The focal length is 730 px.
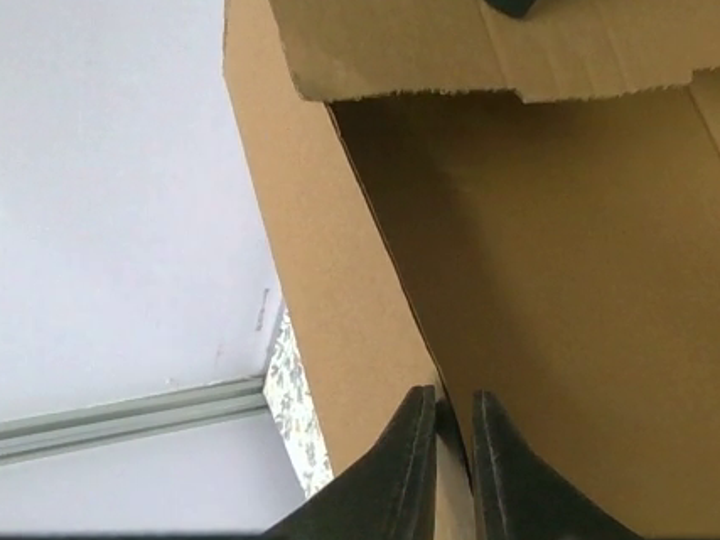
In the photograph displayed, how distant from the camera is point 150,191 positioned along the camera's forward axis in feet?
1.999

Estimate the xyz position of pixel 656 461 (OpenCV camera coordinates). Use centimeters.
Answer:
(9.2, 5.9, 21.1)

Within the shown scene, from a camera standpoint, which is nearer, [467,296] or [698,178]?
[467,296]

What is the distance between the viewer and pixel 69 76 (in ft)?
1.711

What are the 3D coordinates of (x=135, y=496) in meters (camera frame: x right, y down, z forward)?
(-0.213, 0.221, 0.729)

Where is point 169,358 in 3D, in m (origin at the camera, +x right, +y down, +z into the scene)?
(-0.187, 0.090, 0.762)

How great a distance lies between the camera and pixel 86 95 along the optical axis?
53.4 centimetres

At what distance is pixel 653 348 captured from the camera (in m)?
0.228

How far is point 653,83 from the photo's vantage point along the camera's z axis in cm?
20.3

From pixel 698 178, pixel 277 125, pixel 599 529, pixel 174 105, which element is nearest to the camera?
pixel 599 529

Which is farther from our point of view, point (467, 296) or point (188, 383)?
point (188, 383)

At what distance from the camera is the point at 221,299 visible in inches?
28.72

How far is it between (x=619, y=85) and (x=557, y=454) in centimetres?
10.9

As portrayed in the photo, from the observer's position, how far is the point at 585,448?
0.210 meters

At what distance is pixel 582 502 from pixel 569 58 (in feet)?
0.483

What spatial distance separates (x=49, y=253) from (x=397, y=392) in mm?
517

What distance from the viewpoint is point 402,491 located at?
0.292 ft

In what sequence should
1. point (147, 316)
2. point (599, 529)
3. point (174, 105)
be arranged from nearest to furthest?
point (599, 529), point (174, 105), point (147, 316)

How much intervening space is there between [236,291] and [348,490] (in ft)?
2.123

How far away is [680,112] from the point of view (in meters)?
0.267

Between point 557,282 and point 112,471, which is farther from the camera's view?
point 112,471

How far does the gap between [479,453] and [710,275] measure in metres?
0.177

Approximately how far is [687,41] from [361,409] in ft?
0.480
